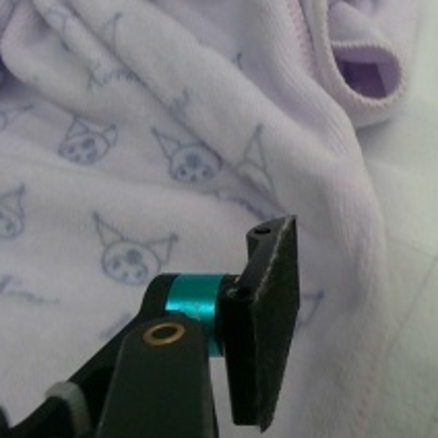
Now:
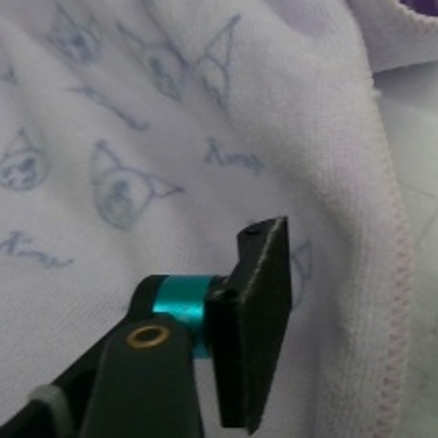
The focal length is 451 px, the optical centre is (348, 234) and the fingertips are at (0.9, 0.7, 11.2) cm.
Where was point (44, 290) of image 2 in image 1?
[31, 326]
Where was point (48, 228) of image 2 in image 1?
[38, 273]
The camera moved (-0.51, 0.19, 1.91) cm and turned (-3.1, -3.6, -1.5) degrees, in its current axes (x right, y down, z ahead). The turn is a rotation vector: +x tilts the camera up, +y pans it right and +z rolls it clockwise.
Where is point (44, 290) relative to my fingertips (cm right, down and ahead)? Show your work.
In image 1: (31, 326)
Lens distortion: small
Without the rotation = (31, 326) rotated by (3.1, 3.6, 1.5) degrees = (72, 290)
Shift in x = 72 - 44 = 28 px
Pixels from centre = 72 - 348 = -276 px
Depth = (focal length * move right - pixels from centre * move ahead) / shift = (451 * (-0.51) - (-276) * 1.91) / 28 = (-230.01 - (-527.16)) / 28 = 297.15 / 28 = 10.6 cm
Right of the camera = (x - centre x) * depth / focal length = (44 - 348) * 10.6 / 451 = -7.1 cm
Down from the camera = (y - centre y) * depth / focal length = (290 - 234) * 10.6 / 451 = 1.3 cm
From the fingertips = (right, down, depth) - fingertips = (-7.1, 1.3, 10.6) - (0.9, 0.7, 11.2) = (-8.0, 0.6, -0.6) cm
If I closed now, would that point be between the fingertips? no
